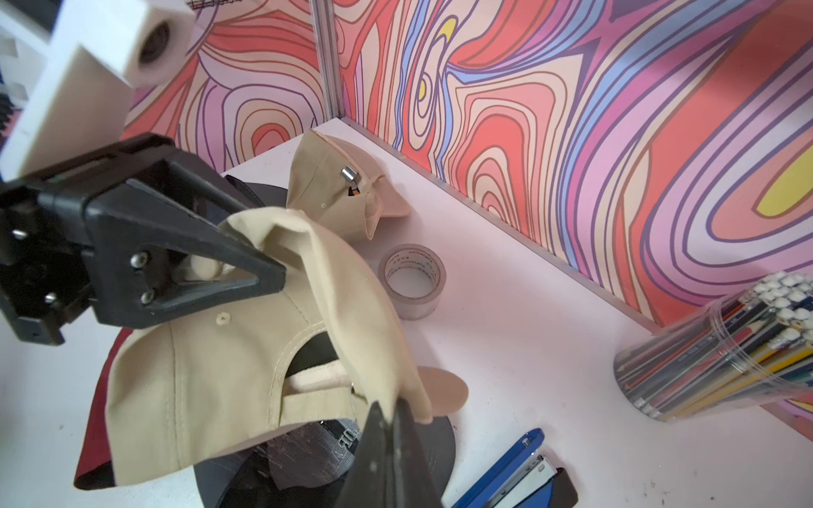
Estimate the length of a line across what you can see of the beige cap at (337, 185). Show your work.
True span ~ 19.4 cm
Opposite edges: (293, 160), (394, 217)
Span in pixels = sqrt((394 - 293)**2 + (217 - 160)**2) = 116 px
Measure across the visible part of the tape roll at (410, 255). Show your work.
True span ~ 10.6 cm
Opposite edges: (397, 246), (432, 311)
Span in pixels = sqrt((432 - 397)**2 + (311 - 246)**2) = 74 px
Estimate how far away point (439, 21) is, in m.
0.45
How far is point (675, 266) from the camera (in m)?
0.39
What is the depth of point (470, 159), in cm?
54.2
